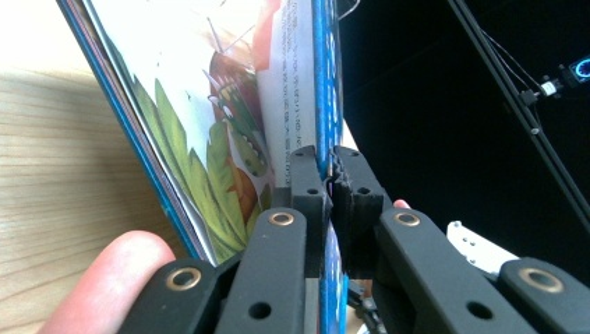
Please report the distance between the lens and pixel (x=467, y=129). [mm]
Roughly 1183 mm.
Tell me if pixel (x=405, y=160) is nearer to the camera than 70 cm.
No.
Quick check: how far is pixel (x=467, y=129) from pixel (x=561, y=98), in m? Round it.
Roughly 0.42 m.
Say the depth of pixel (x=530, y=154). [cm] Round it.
Roughly 108 cm.
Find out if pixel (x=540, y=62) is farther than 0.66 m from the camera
Yes.
